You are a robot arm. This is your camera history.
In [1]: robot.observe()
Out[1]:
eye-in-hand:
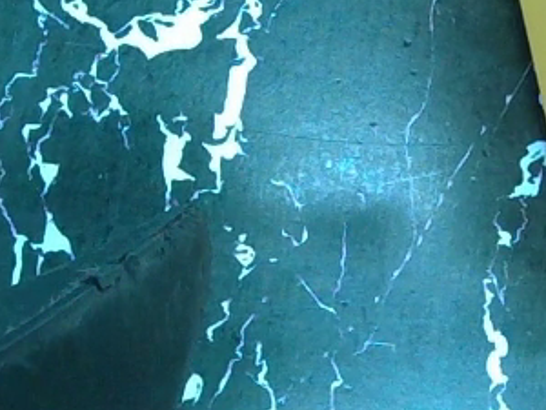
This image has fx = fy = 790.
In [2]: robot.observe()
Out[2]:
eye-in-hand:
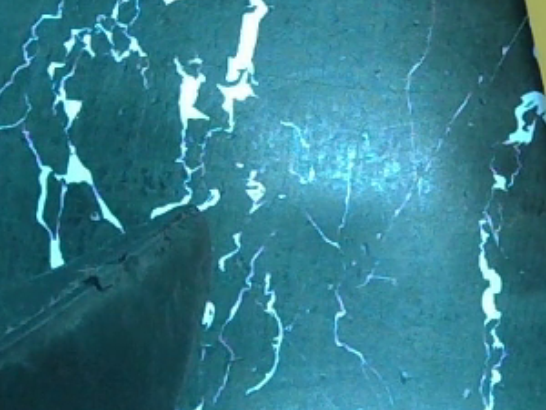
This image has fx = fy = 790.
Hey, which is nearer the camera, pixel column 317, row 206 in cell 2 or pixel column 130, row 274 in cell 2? Pixel column 130, row 274 in cell 2 is closer to the camera.
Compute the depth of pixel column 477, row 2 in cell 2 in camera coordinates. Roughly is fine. Around 279 mm.
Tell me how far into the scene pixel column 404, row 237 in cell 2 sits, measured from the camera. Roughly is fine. It's 281 mm away.
